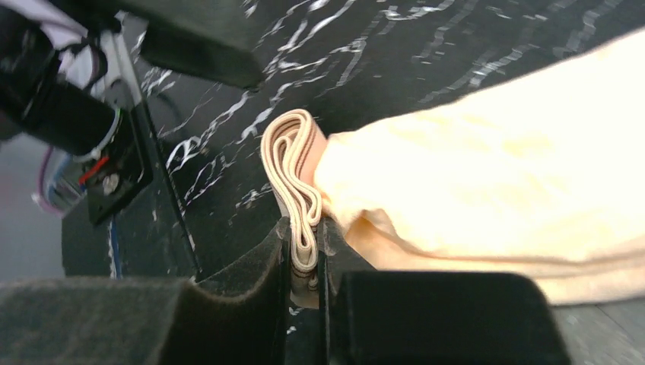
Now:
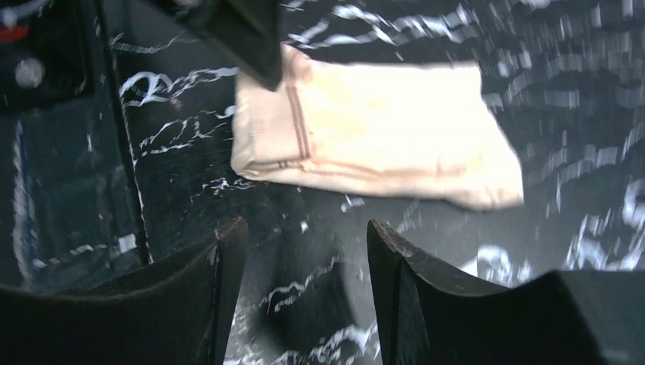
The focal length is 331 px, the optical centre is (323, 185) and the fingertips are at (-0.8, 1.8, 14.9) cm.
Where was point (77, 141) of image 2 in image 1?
[147, 219]
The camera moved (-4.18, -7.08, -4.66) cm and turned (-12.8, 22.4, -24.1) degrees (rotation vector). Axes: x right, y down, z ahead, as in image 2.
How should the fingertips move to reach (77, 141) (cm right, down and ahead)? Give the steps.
Same point in image 1: (147, 219)
Lens distortion: small
Corrected for the turn = (147, 219) rotated by (12.8, -22.4, 24.1) degrees = (-64, 2)
Shift in x = -64 - 77 = -141 px
Pixels from centre = -64 - 323 = -387 px
Depth = (focal length · move right - pixels from centre · move ahead) / shift = (331 · (-4.18) - (-387) · (-4.66)) / (-141) = (-1383.58 - 1803.42) / (-141) = -3187 / (-141) = 22.6 cm
Right of the camera ≈ -17.0 cm
Down from the camera ≈ -3.1 cm
Offset = (right, down, depth) - fingertips = (-17.0, -3.1, 22.6) - (-0.8, 1.8, 14.9) = (-16.2, -4.9, 7.7) cm
Between the fingers? no
